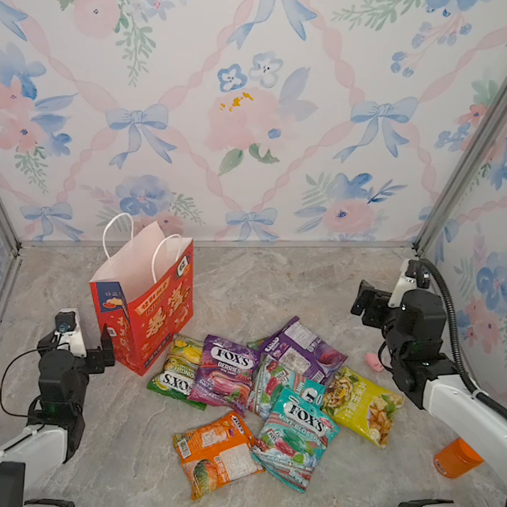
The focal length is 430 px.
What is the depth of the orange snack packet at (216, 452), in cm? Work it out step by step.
Endpoints: (204, 422), (228, 482)
Actual span: about 12.1 cm
Span in the image = sqrt((228 - 204)^2 + (482 - 422)^2) = 65 px
Distance = focal length * actual span / span in the image = 430 * 12.1 / 65 = 80.0 cm
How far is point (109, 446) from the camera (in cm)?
87.2
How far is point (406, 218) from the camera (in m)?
1.212
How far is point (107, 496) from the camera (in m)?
0.813
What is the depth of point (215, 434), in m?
0.856
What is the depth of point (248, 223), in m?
1.226
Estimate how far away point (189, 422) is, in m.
0.903
